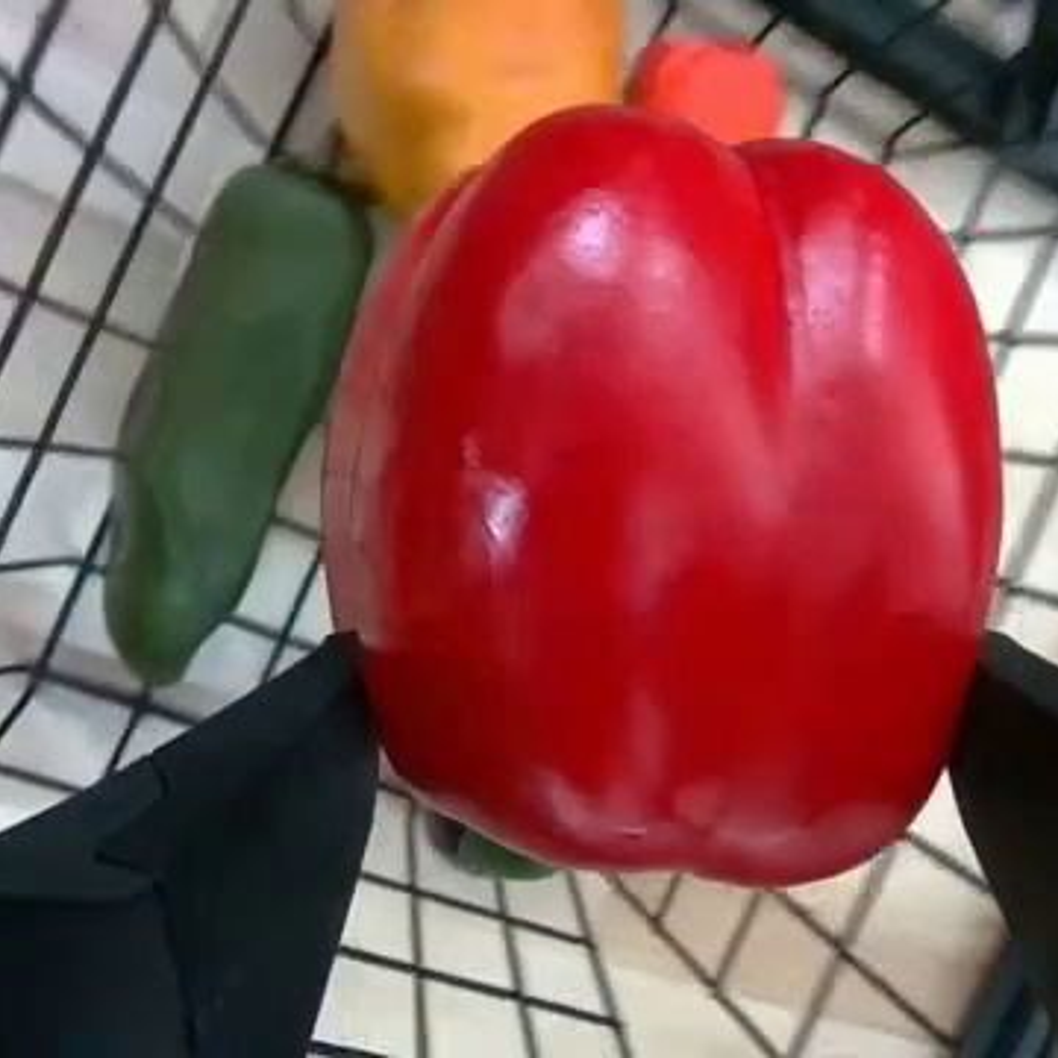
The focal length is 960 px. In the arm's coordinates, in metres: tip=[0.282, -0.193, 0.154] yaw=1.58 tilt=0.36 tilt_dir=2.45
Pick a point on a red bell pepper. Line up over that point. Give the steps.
Red bell pepper: at (668, 504)
Spot straight below the gripper: (686, 684)
Offset right in the image ~ -0.009 m
Offset up in the image ~ 0.023 m
Image right, in the arm's axes = (cos(yaw), sin(yaw)) = (cos(1.58), sin(1.58)) = (-0.009, 1.000)
Image up, in the arm's axes = (-sin(yaw), cos(yaw)) = (-1.000, -0.009)
Move = offset right * image right + offset up * image up = -0.009 * (-0.009, 1.000) + 0.023 * (-1.000, -0.009) = (-0.023, -0.009) m
Goal = tip + move = (0.282, -0.193) + (-0.023, -0.009) = (0.259, -0.202) m
Distance to move = sqrt((-0.023)**2 + (-0.009)**2) = 0.025 m
Already lined up (within 0.02 m)? 0.025 >= 0.02, so no
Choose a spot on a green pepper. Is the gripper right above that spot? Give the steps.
Green pepper: at (218, 412)
Spot straight below the gripper: (686, 684)
Offset right in the image ~ -0.067 m
Offset up in the image ~ 0.034 m
Image right, in the arm's axes = (cos(yaw), sin(yaw)) = (cos(1.58), sin(1.58)) = (-0.009, 1.000)
Image up, in the arm's axes = (-sin(yaw), cos(yaw)) = (-1.000, -0.009)
Move = offset right * image right + offset up * image up = -0.067 * (-0.009, 1.000) + 0.034 * (-1.000, -0.009) = (-0.033, -0.067) m
Goal = tip + move = (0.282, -0.193) + (-0.033, -0.067) = (0.249, -0.260) m
Distance to move = sqrt((-0.033)**2 + (-0.067)**2) = 0.075 m
Lined up (within 0.02 m)? 0.075 >= 0.02, so no
